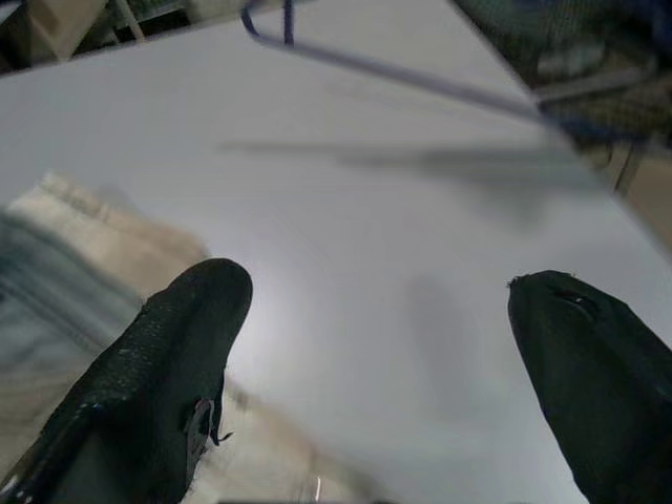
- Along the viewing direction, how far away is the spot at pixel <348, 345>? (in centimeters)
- 21.8 cm
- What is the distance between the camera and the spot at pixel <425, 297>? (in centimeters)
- 22.6 cm
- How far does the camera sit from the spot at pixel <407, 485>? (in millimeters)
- 172 mm
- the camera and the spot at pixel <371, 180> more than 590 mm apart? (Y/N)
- N
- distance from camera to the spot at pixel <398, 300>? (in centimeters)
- 22.9 cm
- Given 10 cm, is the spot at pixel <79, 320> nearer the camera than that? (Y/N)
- N
